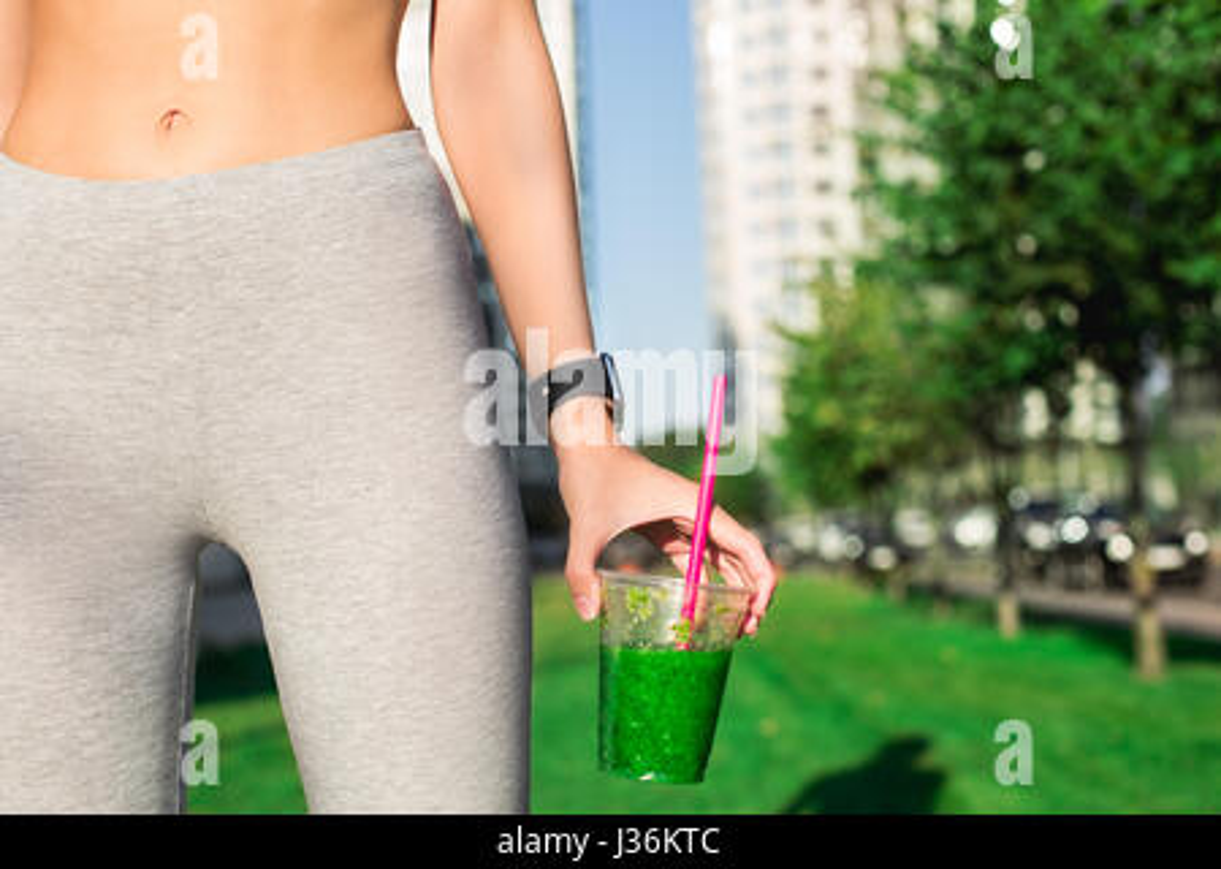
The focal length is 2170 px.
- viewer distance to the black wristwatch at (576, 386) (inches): 46.3
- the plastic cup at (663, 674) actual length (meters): 0.115
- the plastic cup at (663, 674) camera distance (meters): 1.205
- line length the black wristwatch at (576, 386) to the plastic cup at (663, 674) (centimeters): 16.8
